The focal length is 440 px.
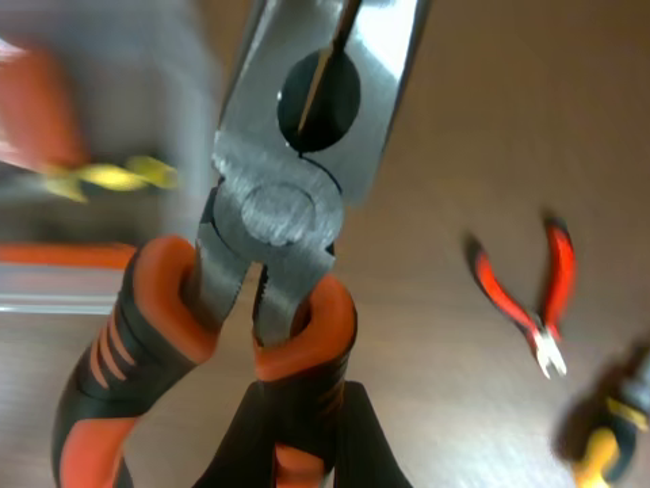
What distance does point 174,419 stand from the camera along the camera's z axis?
0.356 m

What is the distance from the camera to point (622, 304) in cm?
33.5

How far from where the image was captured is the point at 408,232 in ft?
1.104

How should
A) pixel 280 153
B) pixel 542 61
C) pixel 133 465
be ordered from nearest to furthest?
pixel 280 153, pixel 542 61, pixel 133 465

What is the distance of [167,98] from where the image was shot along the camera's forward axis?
13.16 inches

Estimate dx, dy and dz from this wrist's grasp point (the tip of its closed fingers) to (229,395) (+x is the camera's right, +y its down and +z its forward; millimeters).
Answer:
(-73, 88, 257)

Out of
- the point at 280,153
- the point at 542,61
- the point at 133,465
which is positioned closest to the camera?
the point at 280,153

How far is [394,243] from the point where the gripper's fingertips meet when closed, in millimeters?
252

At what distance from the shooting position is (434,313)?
341 millimetres

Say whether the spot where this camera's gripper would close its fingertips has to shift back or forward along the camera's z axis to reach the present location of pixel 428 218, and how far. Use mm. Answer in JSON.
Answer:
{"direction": "forward", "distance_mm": 240}

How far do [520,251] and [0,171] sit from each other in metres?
0.416

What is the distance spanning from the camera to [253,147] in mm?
67

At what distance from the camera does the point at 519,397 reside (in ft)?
1.128

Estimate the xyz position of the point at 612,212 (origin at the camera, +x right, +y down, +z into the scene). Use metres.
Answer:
(0.211, -0.023, 0.330)

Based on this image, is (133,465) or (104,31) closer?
(104,31)

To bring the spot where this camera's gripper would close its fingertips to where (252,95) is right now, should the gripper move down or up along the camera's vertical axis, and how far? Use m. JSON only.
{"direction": "up", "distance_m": 0.056}

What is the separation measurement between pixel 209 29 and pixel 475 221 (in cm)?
24.9

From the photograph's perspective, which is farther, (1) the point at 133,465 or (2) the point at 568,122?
(1) the point at 133,465

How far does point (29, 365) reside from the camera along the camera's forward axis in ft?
1.171

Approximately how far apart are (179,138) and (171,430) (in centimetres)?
23.7

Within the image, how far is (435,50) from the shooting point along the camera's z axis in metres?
0.325

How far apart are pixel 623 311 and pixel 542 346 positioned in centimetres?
6.6

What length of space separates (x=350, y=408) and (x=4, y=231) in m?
0.383

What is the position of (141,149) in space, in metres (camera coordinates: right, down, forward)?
(-0.145, -0.074, 0.338)

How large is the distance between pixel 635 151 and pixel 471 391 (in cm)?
21.3

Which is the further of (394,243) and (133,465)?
(133,465)

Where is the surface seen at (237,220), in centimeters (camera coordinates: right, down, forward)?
(-1.4, -0.4, 7.0)
